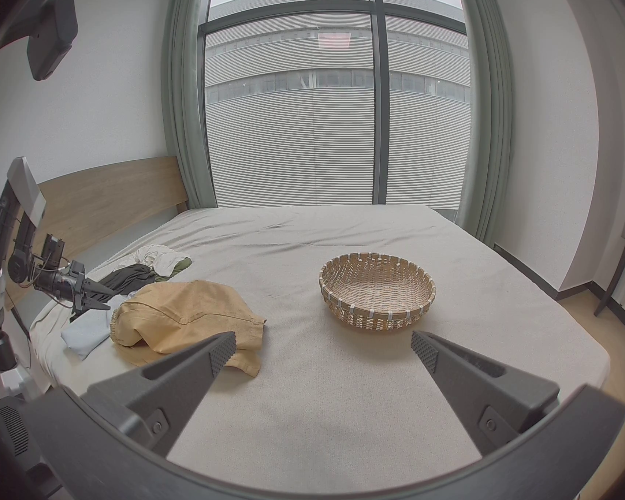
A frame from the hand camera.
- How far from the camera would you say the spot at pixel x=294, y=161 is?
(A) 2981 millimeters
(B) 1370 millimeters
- B
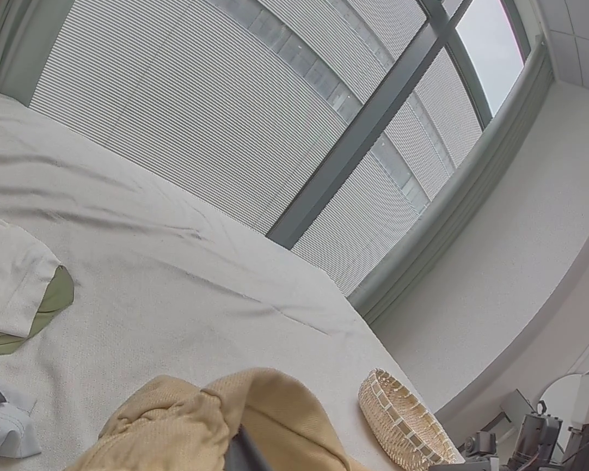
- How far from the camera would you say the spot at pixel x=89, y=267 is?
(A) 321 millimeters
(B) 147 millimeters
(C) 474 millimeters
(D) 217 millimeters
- A
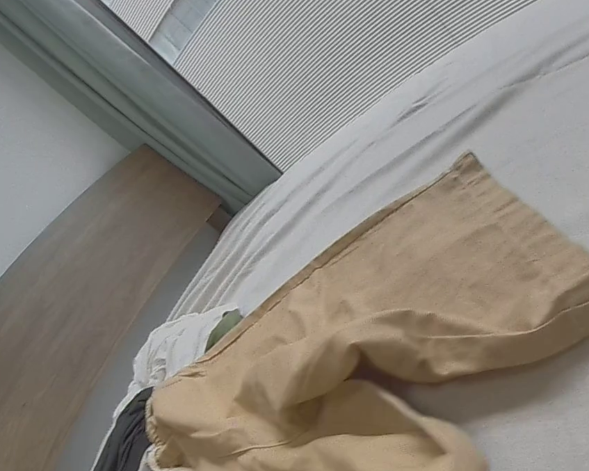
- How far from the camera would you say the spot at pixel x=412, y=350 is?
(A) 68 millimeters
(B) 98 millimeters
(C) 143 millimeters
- C
